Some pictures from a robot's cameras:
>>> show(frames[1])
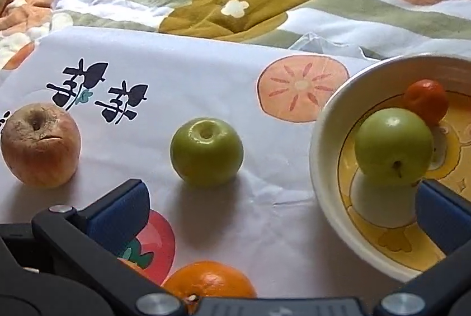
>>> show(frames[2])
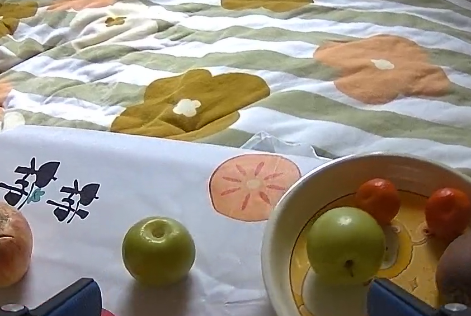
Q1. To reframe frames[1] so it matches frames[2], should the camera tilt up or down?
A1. Up.

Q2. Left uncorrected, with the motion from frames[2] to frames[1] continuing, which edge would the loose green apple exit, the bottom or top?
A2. Top.

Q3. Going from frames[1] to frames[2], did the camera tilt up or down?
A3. Up.

